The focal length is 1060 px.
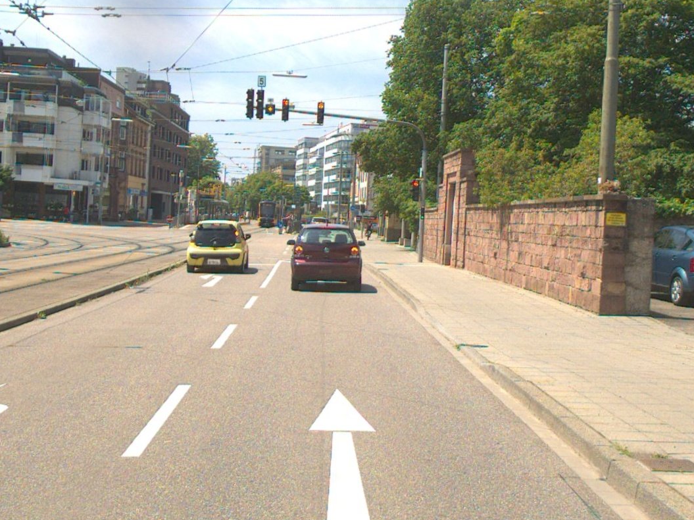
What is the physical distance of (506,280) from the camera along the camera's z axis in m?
26.4

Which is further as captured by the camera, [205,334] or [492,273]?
[492,273]

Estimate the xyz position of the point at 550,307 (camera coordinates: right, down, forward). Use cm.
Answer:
(357, 80, 1869)

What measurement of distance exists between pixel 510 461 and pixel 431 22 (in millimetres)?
50298

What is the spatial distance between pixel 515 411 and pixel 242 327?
7.10 m

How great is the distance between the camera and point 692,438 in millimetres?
7194

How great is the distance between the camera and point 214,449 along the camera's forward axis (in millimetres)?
7074

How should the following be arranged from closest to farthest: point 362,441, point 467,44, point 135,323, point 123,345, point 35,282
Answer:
point 362,441, point 123,345, point 135,323, point 35,282, point 467,44

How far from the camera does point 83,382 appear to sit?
990 centimetres

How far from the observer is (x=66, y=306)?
17908mm

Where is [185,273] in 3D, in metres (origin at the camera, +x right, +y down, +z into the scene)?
(-4.38, 0.34, 28.74)

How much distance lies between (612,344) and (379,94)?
42.6m

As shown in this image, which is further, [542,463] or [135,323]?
[135,323]

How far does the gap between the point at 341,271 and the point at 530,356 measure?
11633 mm

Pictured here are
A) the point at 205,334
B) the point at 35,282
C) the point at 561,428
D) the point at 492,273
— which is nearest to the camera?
the point at 561,428

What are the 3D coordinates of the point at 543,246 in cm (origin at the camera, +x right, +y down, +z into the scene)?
(420, -27, 2281)

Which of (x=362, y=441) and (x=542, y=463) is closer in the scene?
(x=542, y=463)

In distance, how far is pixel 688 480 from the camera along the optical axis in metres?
5.96

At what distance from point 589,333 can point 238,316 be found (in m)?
5.46

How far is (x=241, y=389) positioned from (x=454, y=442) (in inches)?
110

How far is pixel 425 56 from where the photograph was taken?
53409 mm

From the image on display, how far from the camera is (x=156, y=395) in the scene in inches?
363

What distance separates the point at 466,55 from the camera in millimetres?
50893
